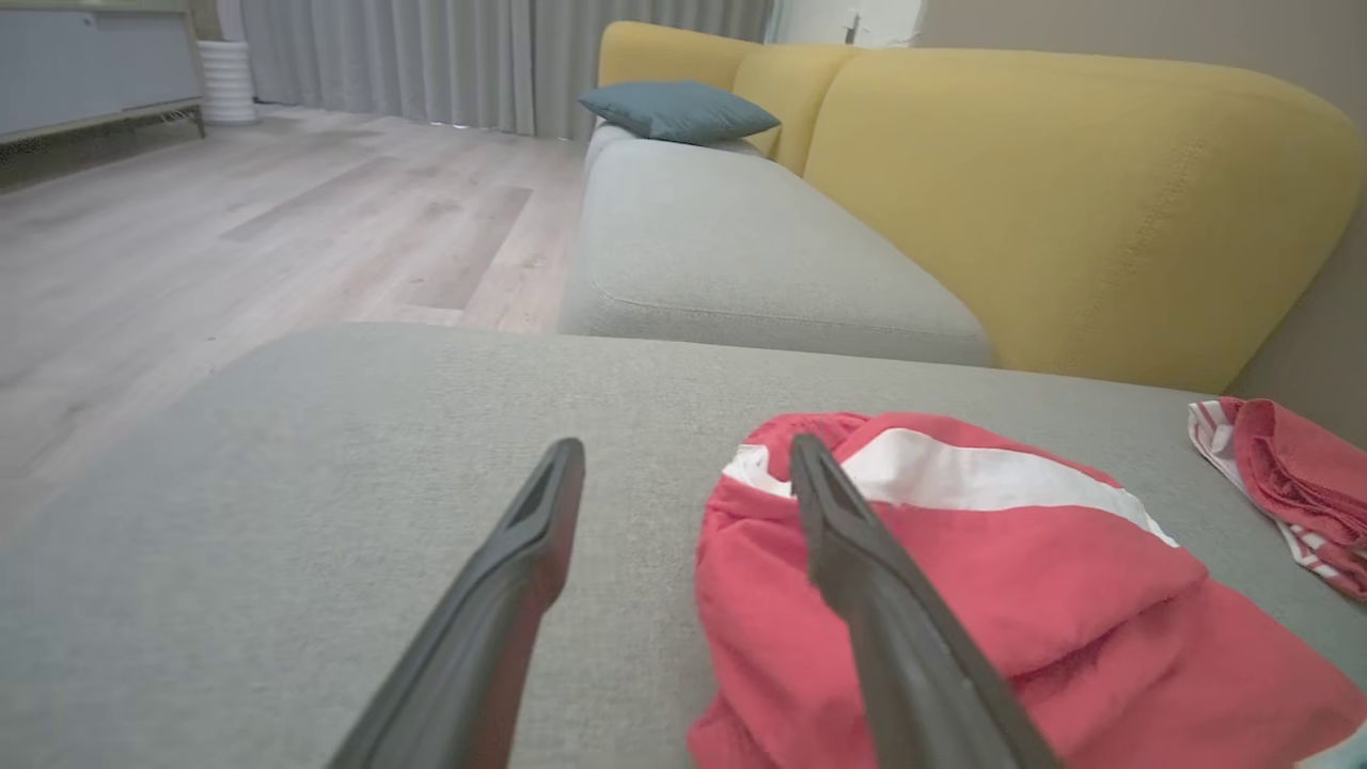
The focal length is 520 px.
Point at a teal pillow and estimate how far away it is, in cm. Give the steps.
Location: (676, 110)
Opposite edges: (593, 112), (768, 112)
Size in the image = 768 − 593 = 175 px
Physical size ≈ 55.6 cm
Distance = focal length × physical size ÷ size in the image = 520 × 55.6 ÷ 175 = 165.2 cm
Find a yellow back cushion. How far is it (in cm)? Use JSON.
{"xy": [1117, 193], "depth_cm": 57.0}
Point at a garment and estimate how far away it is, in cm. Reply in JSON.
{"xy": [1127, 644], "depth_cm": 18.9}
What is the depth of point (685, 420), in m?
0.33
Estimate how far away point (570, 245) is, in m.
1.71
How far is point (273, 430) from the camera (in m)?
0.29
